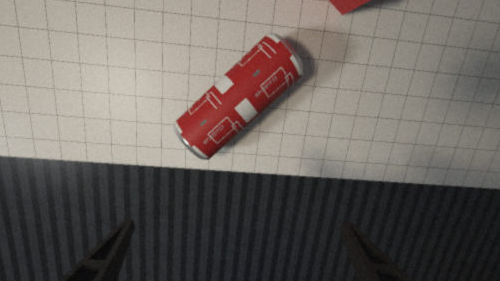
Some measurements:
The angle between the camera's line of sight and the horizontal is 76°.
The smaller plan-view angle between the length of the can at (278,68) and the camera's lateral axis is 41°.
